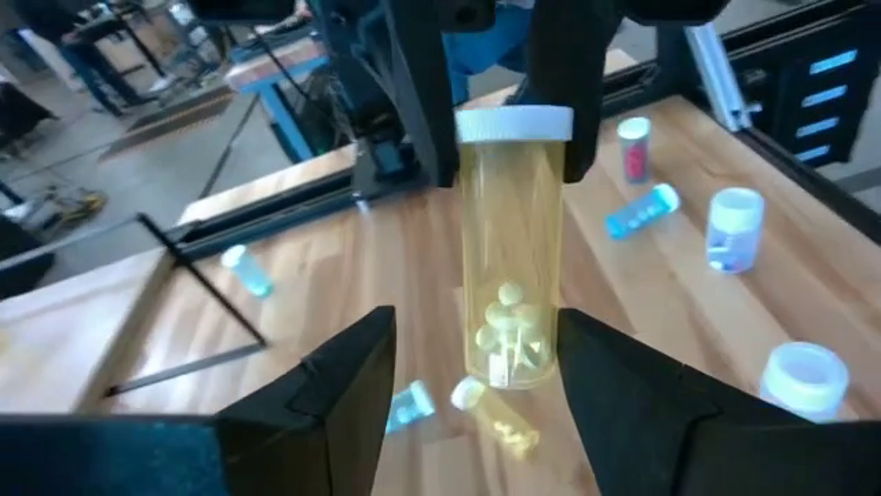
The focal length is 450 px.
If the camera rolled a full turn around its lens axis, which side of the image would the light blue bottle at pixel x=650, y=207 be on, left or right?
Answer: right
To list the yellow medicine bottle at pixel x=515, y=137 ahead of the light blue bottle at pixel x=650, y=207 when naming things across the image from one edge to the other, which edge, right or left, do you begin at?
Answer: left
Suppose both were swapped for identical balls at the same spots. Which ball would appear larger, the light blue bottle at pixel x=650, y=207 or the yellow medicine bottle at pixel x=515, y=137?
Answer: the yellow medicine bottle
